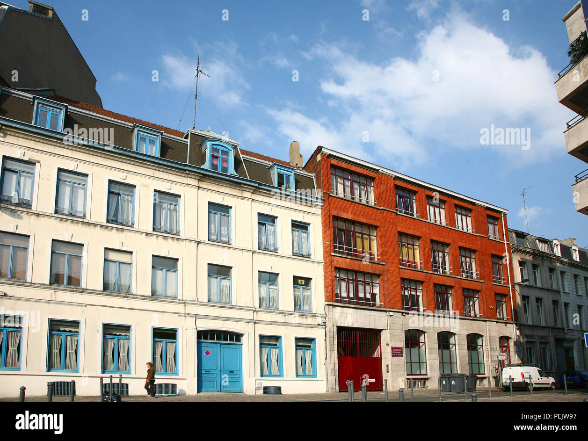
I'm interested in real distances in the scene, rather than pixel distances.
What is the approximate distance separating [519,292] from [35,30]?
4212 cm

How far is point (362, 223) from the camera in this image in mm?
35763

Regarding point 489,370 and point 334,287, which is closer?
point 334,287

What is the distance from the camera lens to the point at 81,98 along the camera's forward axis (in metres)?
36.9

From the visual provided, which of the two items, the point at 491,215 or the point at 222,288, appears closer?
the point at 222,288

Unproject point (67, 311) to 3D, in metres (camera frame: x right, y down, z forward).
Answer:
(-9.86, 3.96, 22.69)

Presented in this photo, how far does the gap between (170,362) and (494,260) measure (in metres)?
31.1

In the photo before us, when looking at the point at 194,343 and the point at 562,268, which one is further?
the point at 562,268

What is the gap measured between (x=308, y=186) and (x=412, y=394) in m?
18.0

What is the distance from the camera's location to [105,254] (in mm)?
24586

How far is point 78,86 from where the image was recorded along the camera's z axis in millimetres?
36518

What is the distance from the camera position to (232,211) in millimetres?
29404

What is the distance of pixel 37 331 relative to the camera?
21.7 m

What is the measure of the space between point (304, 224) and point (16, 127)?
16.8m

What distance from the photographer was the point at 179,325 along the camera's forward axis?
1009 inches

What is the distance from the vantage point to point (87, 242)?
948 inches

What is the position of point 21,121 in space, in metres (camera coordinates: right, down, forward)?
(-12.28, -4.47, 23.53)

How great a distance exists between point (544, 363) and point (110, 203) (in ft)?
130

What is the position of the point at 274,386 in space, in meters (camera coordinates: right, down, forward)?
(-1.02, 8.91, 27.88)

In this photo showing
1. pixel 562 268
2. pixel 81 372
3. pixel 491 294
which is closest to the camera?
pixel 81 372

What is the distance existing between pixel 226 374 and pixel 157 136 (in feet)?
42.5

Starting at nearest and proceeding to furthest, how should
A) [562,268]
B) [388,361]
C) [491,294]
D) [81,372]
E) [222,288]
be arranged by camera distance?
[81,372] → [222,288] → [388,361] → [491,294] → [562,268]

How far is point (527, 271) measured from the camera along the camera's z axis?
47669 mm
